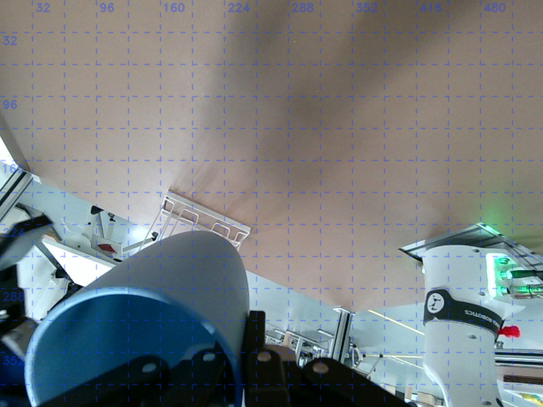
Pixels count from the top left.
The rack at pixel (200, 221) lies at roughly 91.9 cm from the camera.
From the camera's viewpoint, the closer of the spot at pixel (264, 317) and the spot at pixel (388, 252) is the spot at pixel (264, 317).
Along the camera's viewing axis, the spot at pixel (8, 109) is 73.2 cm out.
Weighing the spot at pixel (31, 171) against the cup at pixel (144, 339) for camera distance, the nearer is the cup at pixel (144, 339).
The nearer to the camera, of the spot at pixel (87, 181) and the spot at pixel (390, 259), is the spot at pixel (390, 259).
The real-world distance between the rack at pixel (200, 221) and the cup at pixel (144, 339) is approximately 75.6 cm.
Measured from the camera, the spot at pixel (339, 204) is 65.7 cm away.
